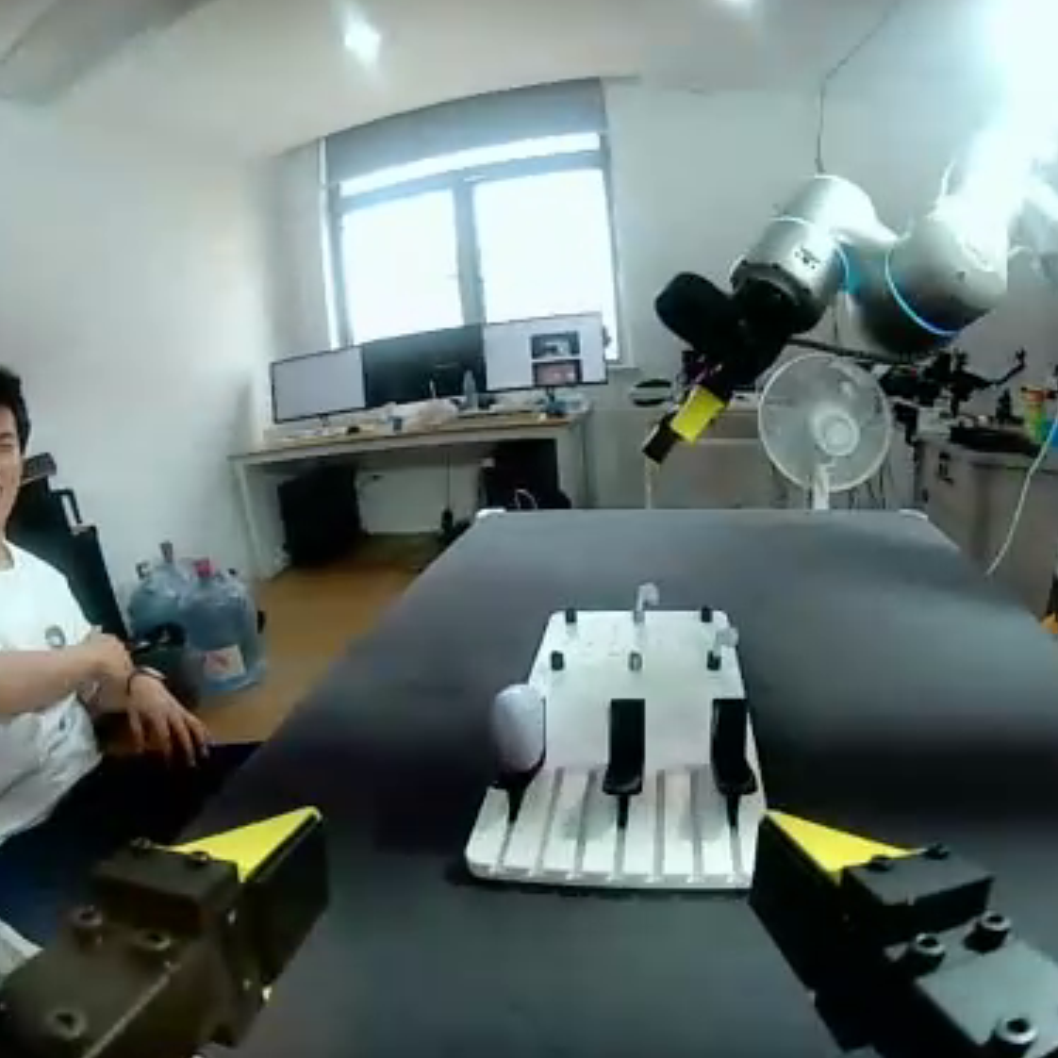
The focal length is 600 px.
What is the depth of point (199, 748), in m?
0.77
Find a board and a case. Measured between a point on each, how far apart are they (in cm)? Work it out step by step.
Board: pixel (581, 847), depth ~ 28.5 cm
Case: pixel (516, 731), depth ~ 31.2 cm
Offset across the image ~ 6.5 cm
Depth offset = 31.2 - 28.5 = 2.7 cm
Straight-line distance = sqrt(offset across the image**2 + depth offset**2) = sqrt(6.5**2 + 2.7**2) = 7.0 cm
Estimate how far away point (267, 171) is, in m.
2.51
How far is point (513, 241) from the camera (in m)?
2.72
